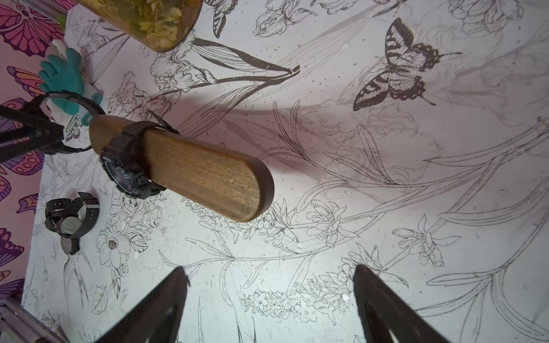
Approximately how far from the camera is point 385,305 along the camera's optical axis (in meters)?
0.071

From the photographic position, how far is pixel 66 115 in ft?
1.429

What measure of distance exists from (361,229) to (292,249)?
0.073 m

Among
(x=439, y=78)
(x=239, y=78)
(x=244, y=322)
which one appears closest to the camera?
(x=439, y=78)

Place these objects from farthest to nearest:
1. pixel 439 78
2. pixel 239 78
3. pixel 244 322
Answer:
1. pixel 239 78
2. pixel 244 322
3. pixel 439 78

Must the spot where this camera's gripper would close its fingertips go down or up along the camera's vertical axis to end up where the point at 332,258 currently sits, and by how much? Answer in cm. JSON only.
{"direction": "down", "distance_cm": 3.3}

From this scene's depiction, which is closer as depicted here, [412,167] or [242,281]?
[412,167]

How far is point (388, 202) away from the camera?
0.586ft

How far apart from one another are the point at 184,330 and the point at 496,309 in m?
0.322

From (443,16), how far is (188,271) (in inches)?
15.16

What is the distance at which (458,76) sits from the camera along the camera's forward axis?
16.7 centimetres

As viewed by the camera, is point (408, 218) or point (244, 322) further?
point (244, 322)

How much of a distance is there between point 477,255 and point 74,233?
55.1 cm

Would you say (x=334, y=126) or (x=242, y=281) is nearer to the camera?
(x=334, y=126)

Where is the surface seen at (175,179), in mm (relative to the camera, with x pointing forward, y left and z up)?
(178, 87, -10)

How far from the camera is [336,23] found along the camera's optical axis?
216mm

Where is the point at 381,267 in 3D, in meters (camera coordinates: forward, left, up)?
(0.175, -0.102, -0.085)

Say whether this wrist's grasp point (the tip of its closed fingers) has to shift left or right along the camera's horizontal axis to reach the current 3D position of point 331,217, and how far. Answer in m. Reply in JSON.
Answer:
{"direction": "right", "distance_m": 0.062}

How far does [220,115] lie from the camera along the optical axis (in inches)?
10.61

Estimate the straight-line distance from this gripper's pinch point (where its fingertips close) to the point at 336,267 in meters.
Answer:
0.123

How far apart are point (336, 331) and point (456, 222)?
0.140 m

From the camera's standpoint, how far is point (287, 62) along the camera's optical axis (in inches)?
9.28

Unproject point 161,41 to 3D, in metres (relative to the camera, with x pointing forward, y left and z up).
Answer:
(0.312, 0.175, 0.192)

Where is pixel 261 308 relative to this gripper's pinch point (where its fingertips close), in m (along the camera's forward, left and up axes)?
(0.122, 0.010, -0.097)

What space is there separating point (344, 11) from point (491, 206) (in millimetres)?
219

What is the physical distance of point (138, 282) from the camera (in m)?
0.300

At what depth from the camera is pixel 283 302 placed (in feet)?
0.680
